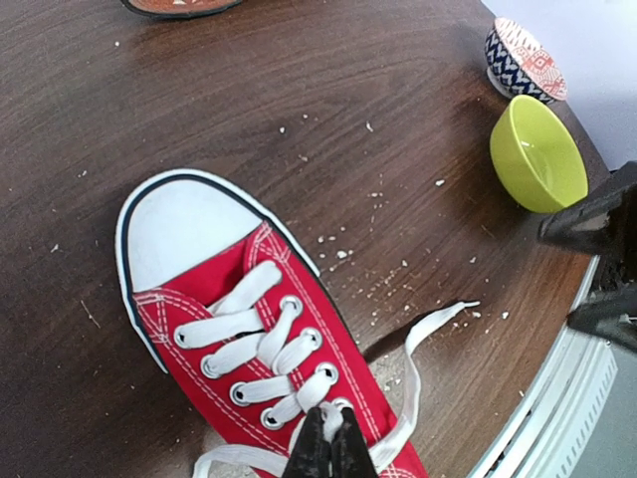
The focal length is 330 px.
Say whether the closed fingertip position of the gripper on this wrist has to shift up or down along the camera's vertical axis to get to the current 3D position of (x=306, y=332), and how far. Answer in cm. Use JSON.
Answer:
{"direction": "up", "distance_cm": 1.9}

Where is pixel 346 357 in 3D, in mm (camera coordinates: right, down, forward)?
(9, 46, 139)

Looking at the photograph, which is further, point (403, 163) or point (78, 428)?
point (403, 163)

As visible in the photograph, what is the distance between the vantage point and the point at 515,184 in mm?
242

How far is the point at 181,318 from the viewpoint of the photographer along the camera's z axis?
124 millimetres

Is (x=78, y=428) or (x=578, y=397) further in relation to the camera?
(x=578, y=397)

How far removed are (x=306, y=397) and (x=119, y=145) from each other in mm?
177

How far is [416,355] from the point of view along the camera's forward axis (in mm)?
203

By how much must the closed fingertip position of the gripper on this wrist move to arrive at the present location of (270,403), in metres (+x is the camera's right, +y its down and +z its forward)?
(-0.023, 0.008, 0.028)

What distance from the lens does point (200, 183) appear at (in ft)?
0.456

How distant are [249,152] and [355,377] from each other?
145mm

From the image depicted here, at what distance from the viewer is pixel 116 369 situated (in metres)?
0.144

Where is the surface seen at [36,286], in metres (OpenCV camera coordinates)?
(-0.161, 0.021, 0.137)

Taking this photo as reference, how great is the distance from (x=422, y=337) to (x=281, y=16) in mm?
280

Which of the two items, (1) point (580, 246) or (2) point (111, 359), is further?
(1) point (580, 246)

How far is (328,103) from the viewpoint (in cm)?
23.1

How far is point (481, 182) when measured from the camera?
263mm

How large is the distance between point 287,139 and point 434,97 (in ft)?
0.504

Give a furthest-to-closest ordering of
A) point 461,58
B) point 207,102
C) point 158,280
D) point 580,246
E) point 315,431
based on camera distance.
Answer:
point 461,58 > point 207,102 > point 580,246 > point 158,280 > point 315,431

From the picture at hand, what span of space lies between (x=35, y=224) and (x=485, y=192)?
32.8 cm

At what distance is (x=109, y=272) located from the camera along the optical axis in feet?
0.510

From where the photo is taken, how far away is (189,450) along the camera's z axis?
14.6 cm

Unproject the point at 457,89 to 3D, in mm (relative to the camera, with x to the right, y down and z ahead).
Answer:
(129, -159, 290)

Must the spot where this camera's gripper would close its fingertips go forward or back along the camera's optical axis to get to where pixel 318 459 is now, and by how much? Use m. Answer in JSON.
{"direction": "back", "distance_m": 0.025}

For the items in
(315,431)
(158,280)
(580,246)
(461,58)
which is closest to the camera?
(315,431)

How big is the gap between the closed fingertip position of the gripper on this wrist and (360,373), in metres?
0.048

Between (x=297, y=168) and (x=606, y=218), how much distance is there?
19.9 centimetres
